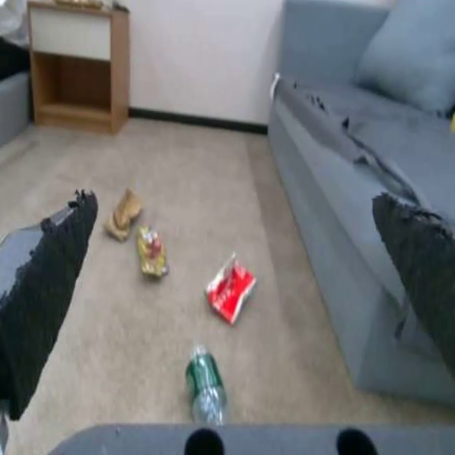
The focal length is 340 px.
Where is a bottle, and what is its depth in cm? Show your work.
Pixel: (205, 386)
Edge pixels: (188, 389), (222, 383)
Size in pixels = √((222 − 188)² + (389 − 383)²) = 35 px
Real size ≈ 5.9 cm
Distance = focal length × real size / size in pixels = 340 × 5.9 / 35 = 57.3 cm
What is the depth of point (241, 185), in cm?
138.8
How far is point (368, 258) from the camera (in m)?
0.604
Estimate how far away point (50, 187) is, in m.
1.179
